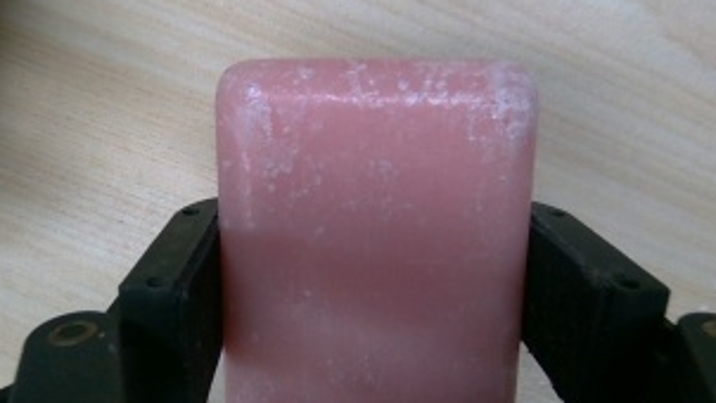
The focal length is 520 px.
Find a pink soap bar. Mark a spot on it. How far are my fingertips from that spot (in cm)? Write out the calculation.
Where the fingertips would meet: at (364, 233), depth ≈ 11.2 cm
Pink soap bar: at (375, 150), depth ≈ 7.6 cm
Ahead = object depth - fingertip depth = 7.6 - 11.2 = -3.6 cm
Right of the fingertips ≈ -0.1 cm
Down from the fingertips ≈ -1.4 cm
Straight-line distance = √(ahead² + right² + down²) = √((-3.6)² + (-0.1)² + (-1.4)²) = 3.9 cm
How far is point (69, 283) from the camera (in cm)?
14.7
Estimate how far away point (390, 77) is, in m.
0.076
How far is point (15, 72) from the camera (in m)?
0.139
